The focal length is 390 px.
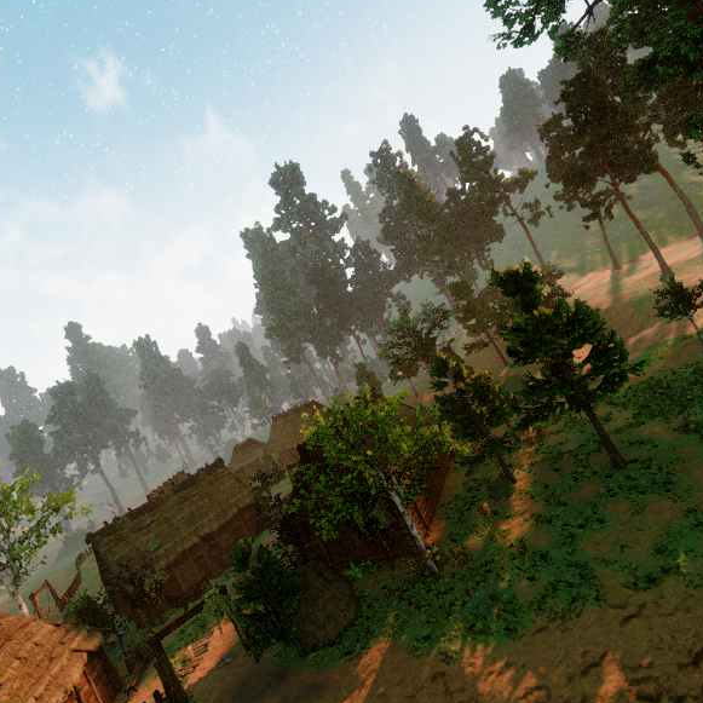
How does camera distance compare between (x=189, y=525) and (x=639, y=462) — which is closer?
(x=639, y=462)

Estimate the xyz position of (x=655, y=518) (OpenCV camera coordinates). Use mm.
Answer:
(12187, 6650, 15564)

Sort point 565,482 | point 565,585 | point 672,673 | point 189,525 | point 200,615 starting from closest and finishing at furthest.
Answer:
point 672,673, point 565,585, point 565,482, point 200,615, point 189,525

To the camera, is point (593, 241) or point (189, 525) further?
point (593, 241)

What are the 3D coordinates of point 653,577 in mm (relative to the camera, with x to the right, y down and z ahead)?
(10452, 7770, 13480)

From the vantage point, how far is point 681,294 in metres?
26.8

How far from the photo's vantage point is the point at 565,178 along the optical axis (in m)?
42.8

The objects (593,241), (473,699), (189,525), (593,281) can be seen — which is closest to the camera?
(473,699)

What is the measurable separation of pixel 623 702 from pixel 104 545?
36.2 m

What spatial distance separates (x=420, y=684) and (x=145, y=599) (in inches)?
1021

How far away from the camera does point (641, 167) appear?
42478mm

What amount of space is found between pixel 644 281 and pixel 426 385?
1313 inches

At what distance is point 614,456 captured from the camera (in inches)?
744

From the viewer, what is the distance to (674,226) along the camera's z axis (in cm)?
5687

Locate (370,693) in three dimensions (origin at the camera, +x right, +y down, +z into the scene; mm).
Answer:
(771, 13224, 15517)

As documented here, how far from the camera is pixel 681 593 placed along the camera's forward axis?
1253 centimetres

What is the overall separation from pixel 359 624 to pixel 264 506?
20681 mm

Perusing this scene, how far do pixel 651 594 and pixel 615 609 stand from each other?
1.26 meters

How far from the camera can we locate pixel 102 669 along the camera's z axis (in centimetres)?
2354

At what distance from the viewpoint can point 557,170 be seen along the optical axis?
184 feet

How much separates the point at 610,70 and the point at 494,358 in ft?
134

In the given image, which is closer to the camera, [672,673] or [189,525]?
[672,673]

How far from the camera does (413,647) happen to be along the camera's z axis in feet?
53.4
